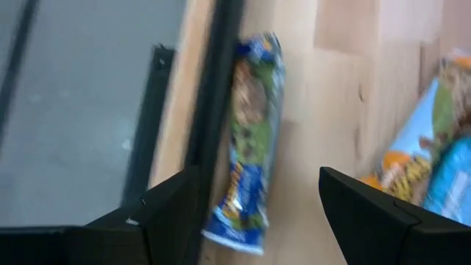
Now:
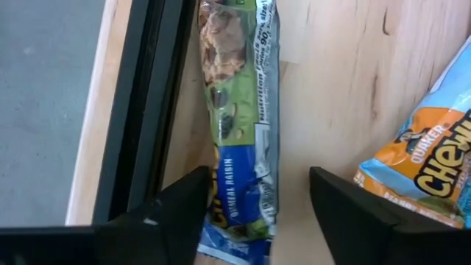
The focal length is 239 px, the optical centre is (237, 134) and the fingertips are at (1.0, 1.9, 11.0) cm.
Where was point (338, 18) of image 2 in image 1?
[327, 92]
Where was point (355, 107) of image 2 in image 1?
[343, 152]
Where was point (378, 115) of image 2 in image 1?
[361, 156]
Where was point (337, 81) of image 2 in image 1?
[329, 133]
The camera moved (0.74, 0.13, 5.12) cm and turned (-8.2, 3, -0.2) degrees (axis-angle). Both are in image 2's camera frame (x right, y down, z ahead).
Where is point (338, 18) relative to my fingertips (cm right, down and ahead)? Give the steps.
In image 1: (327, 92)
Lens distortion: small
Without the rotation = (327, 92) rotated by (8.2, -3, 0.2) degrees = (316, 57)
Shift in y = 57 - 18 = 39 px
Pixels from centre = 57 - 134 = -77 px
Depth = (focal length · move down - pixels from centre · move ahead) / shift = (239 · 0.13 - (-77) · 5.12) / 39 = (31.07 - (-394.24)) / 39 = 425.31 / 39 = 10.9 cm
Right of the camera = (x - centre x) · depth / focal length = (338 - 237) · 10.9 / 239 = 4.6 cm
Down from the camera = (y - centre y) · depth / focal length = (18 - 134) · 10.9 / 239 = -5.3 cm
From the fingertips = (right, down, depth) - fingertips = (4.6, -5.3, 10.9) - (1.0, 1.9, 11.0) = (3.6, -7.2, -0.1) cm
Between the fingers? no
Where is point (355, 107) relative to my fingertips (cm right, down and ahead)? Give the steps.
In image 1: (343, 152)
Lens distortion: small
Without the rotation = (343, 152) rotated by (8.2, -3, 0.2) degrees = (328, 118)
Shift in x = 328 - 355 = -27 px
Pixels from centre = 328 - 237 = 91 px
Depth = (focal length · move right - pixels from centre · move ahead) / shift = (239 · 0.74 - 91 · 5.12) / (-27) = (176.86 - 465.92) / (-27) = -289.06 / (-27) = 10.7 cm
Right of the camera = (x - centre x) · depth / focal length = (355 - 237) · 10.7 / 239 = 5.3 cm
Down from the camera = (y - centre y) · depth / focal length = (107 - 134) · 10.7 / 239 = -1.2 cm
From the fingertips = (right, down, depth) - fingertips = (5.3, -1.2, 10.7) - (1.0, 1.9, 11.0) = (4.3, -3.1, -0.3) cm
Between the fingers? no
